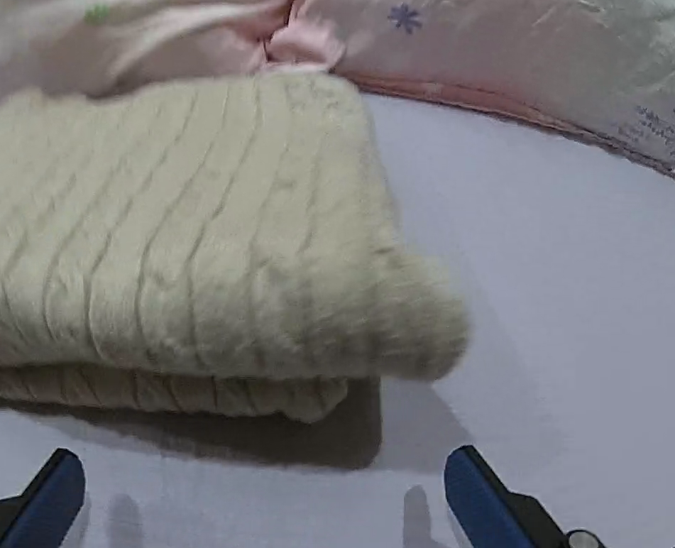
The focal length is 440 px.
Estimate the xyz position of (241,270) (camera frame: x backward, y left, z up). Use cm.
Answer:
(-9.0, 2.0, 0.1)

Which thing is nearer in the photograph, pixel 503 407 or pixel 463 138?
pixel 503 407

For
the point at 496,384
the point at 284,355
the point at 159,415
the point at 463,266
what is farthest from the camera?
the point at 463,266

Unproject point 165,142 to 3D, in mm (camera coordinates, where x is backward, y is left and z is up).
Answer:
(-145, 61, 50)

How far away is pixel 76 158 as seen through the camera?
0.134 meters

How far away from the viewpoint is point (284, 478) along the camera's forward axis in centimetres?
11.6

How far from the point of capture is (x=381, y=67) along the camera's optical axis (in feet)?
1.070

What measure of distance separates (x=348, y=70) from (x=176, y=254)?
0.958 ft

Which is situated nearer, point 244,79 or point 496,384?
point 496,384

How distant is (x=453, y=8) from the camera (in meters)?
0.282

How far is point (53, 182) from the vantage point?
4.71 inches

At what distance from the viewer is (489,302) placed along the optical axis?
178 mm

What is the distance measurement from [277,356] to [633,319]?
0.192 metres

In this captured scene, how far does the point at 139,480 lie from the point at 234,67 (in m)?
0.301

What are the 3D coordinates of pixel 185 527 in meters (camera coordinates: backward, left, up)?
(-0.101, 0.041, -0.070)

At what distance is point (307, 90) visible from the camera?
19.0cm

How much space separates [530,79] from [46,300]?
0.376 metres

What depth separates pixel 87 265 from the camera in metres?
0.092

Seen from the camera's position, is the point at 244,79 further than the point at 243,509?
Yes

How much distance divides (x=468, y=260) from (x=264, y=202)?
116mm

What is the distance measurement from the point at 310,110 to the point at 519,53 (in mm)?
238

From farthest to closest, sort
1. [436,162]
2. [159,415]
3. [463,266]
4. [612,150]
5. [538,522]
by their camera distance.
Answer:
[612,150]
[436,162]
[463,266]
[159,415]
[538,522]

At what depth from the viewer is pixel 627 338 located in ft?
0.578
